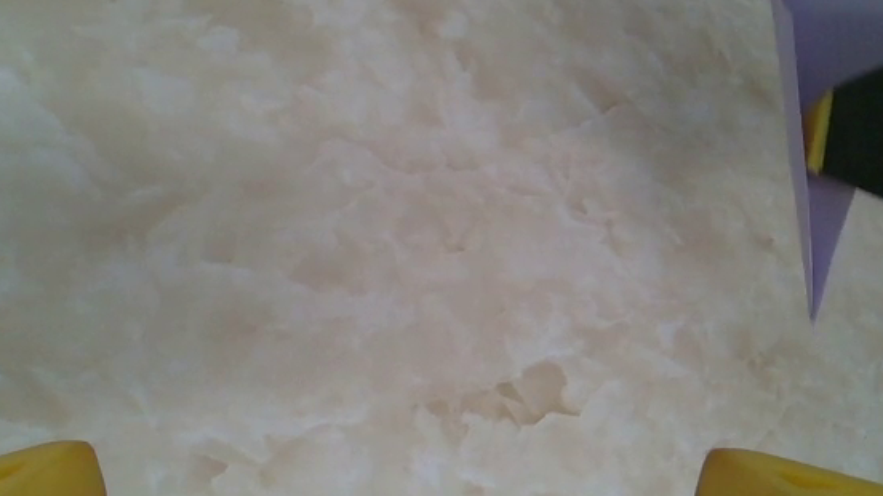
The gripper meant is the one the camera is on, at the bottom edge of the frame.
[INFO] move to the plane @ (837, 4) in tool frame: right: 19 cm, then up: 5 cm, then forward: 22 cm
